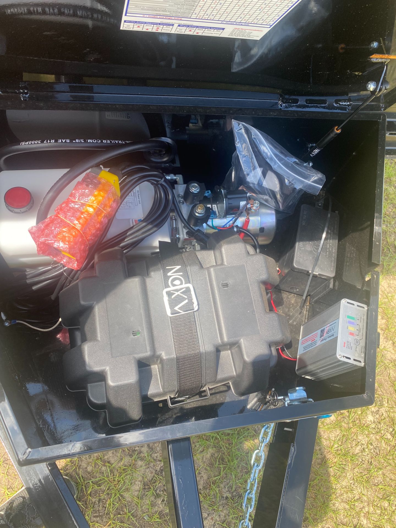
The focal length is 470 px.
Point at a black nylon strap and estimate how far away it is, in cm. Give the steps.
Position in the image: (181, 320)
Endpoints: (170, 243), (192, 395)
Size in the image = sqrt((192 - 170)^2 + (395 - 243)^2) = 154 px
Physical size ≈ 25.8 cm
Distance = focal length * physical size / size in the image = 470 * 25.8 / 154 = 78.7 cm
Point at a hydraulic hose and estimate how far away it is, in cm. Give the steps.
Position in the image: (87, 165)
Endpoints: (37, 212), (161, 141)
Size in the image = sqrt((161 - 37)^2 + (212 - 141)^2) = 143 px
Physical size ≈ 24.8 cm
Distance = focal length * physical size / size in the image = 470 * 24.8 / 143 = 81.5 cm
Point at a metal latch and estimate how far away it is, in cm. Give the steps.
Position in the image: (188, 398)
Endpoints: (168, 404), (209, 393)
Size in the image = sqrt((209 - 168)^2 + (404 - 393)^2) = 42 px
Physical size ≈ 7.9 cm
Distance = focal length * physical size / size in the image = 470 * 7.9 / 42 = 88.4 cm
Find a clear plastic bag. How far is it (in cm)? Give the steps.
Position in the image: (269, 170)
Endpoints: (235, 145), (316, 194)
Size in the image = sqrt((316 - 235)^2 + (194 - 145)^2) = 95 px
Physical size ≈ 20.6 cm
Distance = focal length * physical size / size in the image = 470 * 20.6 / 95 = 101.9 cm
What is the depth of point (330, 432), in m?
1.321
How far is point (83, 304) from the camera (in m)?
0.770
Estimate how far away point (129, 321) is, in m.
0.765
